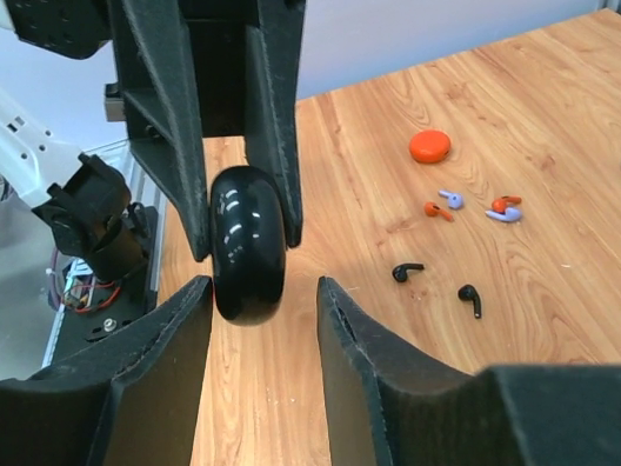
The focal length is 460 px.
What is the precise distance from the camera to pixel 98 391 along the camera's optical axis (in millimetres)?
57

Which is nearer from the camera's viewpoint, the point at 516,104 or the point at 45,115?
the point at 516,104

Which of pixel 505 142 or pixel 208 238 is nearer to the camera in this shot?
pixel 208 238

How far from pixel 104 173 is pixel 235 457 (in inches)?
11.93

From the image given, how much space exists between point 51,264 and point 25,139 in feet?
0.79

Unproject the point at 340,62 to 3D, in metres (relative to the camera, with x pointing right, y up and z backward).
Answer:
(0.047, 0.271, -0.729)

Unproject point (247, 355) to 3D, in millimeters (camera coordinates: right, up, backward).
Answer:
(-61, -118, -438)

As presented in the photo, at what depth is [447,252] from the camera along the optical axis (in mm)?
471

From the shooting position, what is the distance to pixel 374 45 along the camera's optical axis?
71.9 cm

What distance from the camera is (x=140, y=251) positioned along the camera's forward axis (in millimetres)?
535

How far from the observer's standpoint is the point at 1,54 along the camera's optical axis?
25.27 inches

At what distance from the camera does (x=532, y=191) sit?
50.1 cm

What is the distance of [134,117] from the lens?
0.18m

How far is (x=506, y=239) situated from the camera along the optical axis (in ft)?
1.53

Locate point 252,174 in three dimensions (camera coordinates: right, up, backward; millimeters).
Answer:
(-17, 17, -131)

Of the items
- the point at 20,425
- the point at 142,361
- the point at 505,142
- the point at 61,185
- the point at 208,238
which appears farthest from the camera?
the point at 505,142

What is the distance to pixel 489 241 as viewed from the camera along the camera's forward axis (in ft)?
1.54

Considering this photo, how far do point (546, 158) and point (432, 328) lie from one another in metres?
0.26

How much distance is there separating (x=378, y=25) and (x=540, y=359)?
533mm

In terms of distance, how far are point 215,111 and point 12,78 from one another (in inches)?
25.96

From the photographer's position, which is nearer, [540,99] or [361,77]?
[540,99]

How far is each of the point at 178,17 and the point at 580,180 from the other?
48.5cm

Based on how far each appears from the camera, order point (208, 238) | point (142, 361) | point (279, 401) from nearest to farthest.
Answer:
point (142, 361) < point (208, 238) < point (279, 401)
